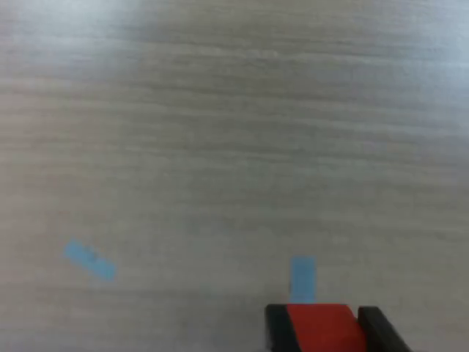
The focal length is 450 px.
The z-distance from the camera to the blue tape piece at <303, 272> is 198 mm.
